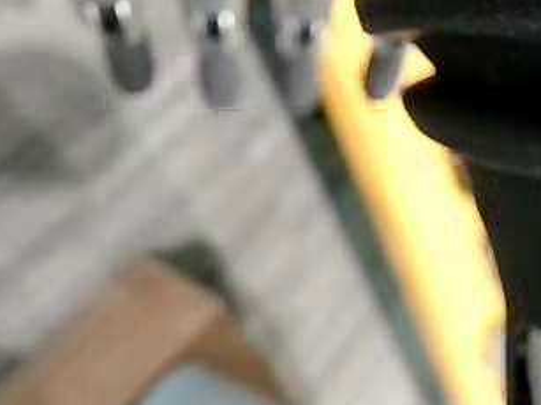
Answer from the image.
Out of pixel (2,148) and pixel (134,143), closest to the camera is pixel (2,148).
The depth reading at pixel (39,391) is fifty-two centimetres.
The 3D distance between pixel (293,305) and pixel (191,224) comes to twenty-five centimetres.
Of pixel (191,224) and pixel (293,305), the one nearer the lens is pixel (191,224).
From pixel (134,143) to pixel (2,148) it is fifteen centimetres.
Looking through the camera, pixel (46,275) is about fifty-eight centimetres away.
